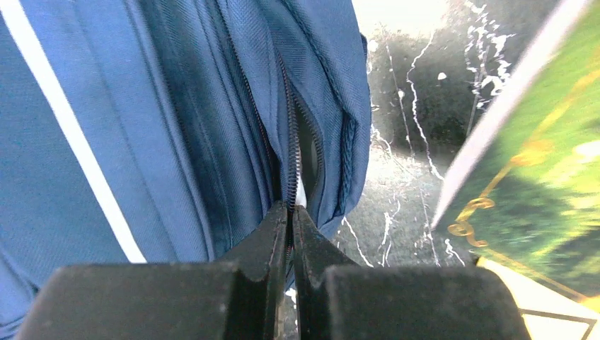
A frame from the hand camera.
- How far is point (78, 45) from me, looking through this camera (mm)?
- around 132 millimetres
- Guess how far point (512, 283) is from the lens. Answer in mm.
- around 228 millimetres
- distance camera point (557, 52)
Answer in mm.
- around 68 millimetres
